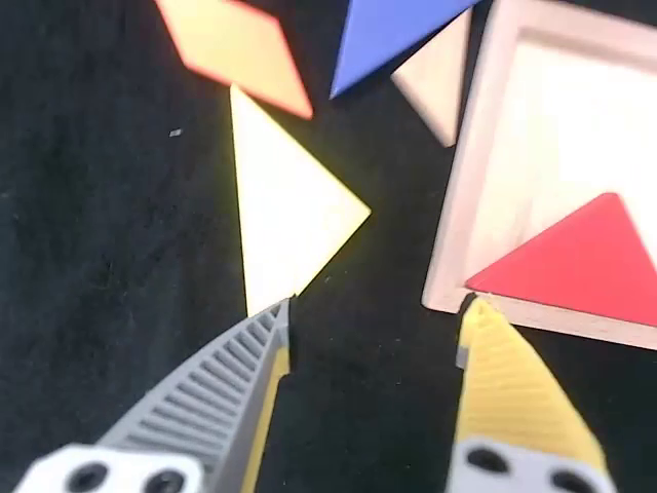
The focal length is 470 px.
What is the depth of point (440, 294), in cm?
18.1
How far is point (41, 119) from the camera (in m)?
0.17
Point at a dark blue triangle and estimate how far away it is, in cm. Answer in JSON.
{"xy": [395, 36], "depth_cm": 16.6}
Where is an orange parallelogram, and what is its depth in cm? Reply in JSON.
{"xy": [231, 46], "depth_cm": 16.7}
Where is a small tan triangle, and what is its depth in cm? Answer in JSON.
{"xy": [436, 82], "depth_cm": 17.1}
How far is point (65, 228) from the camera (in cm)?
17.4
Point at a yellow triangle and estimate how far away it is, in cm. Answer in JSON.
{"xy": [287, 211], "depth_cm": 17.8}
